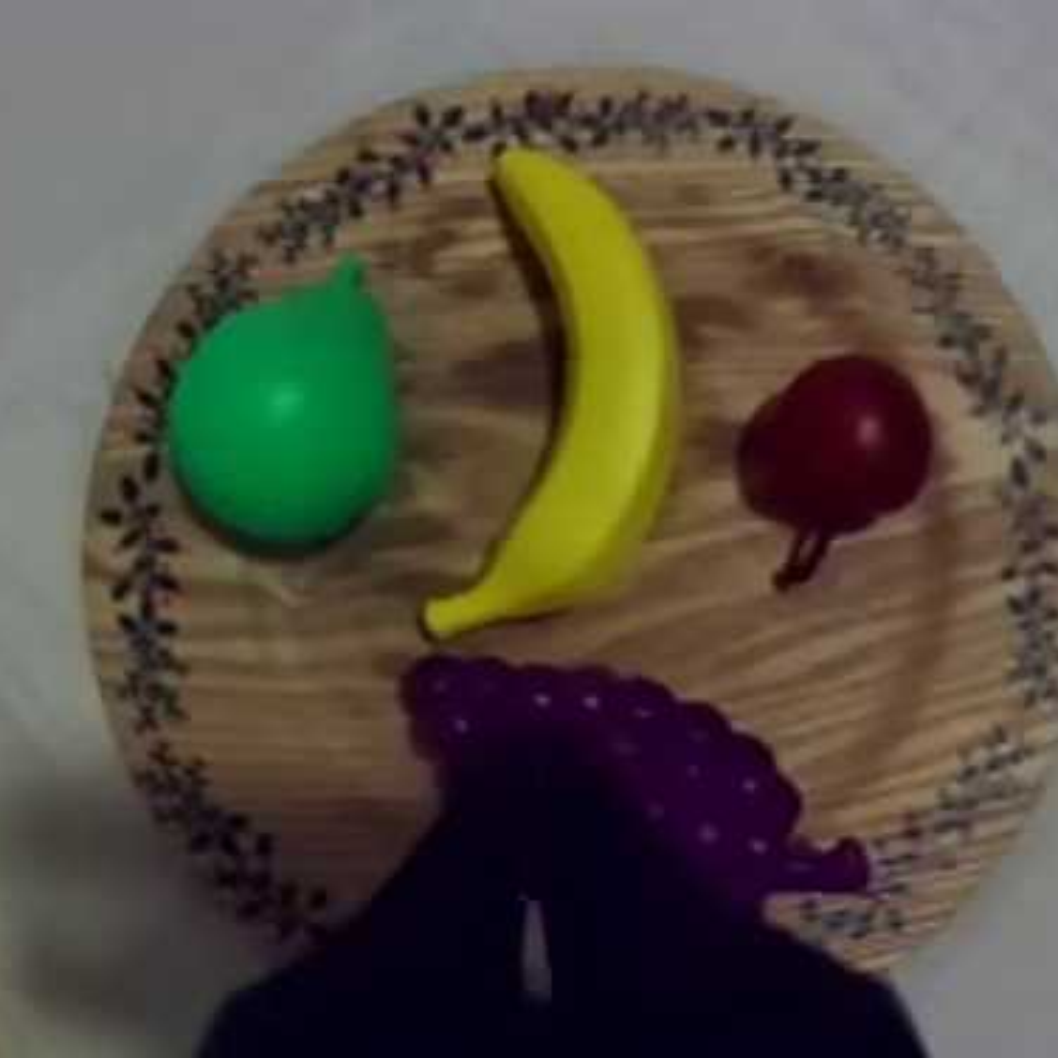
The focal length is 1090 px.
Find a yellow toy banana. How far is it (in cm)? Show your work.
Position in the image: (581, 524)
Edge pixels: (536, 610), (604, 194)
Size in the image = sqrt((604 - 536)**2 + (610 - 194)**2) = 422 px
True size ~ 12.8 cm
Distance = focal length * true size / size in the image = 1090 * 12.8 / 422 = 33.1 cm
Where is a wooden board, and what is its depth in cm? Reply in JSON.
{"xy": [896, 671], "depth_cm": 32.7}
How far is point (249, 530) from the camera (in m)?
0.309
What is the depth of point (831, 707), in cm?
32.7
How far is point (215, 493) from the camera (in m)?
0.300
